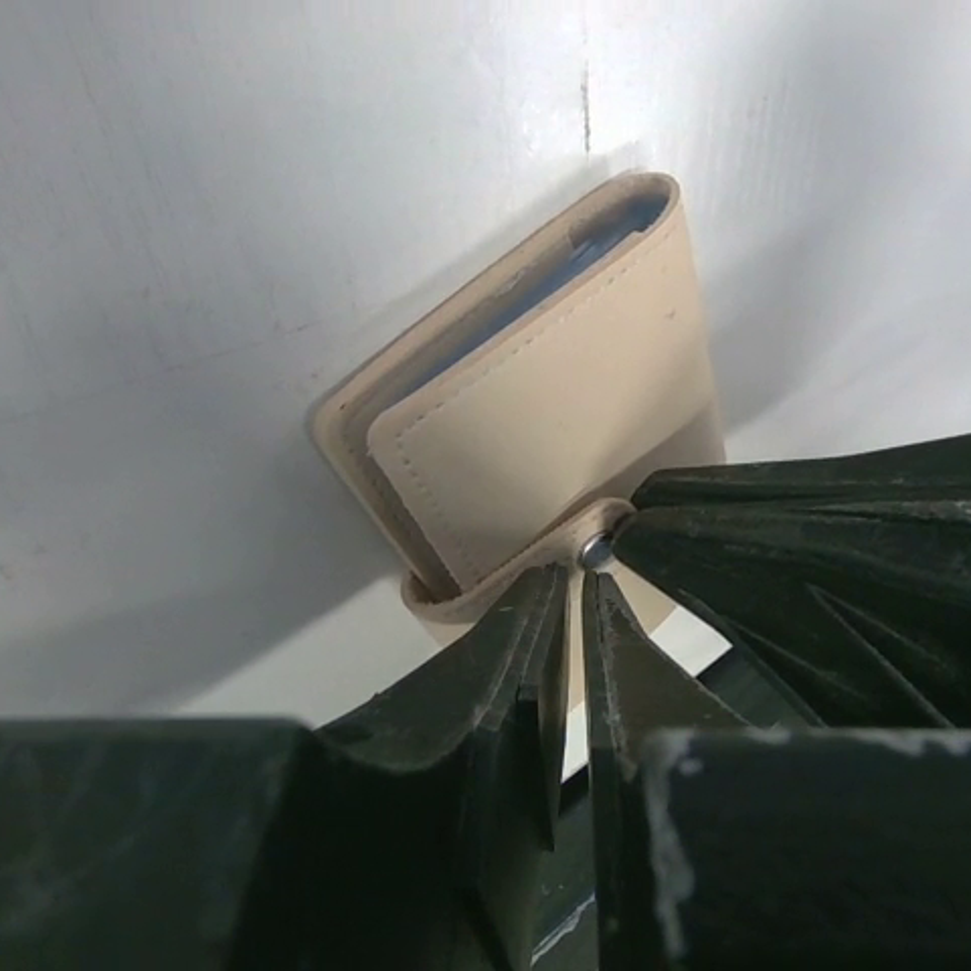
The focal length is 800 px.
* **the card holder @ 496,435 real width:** 7.1 centimeters.
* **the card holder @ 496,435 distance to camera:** 13.2 centimeters.
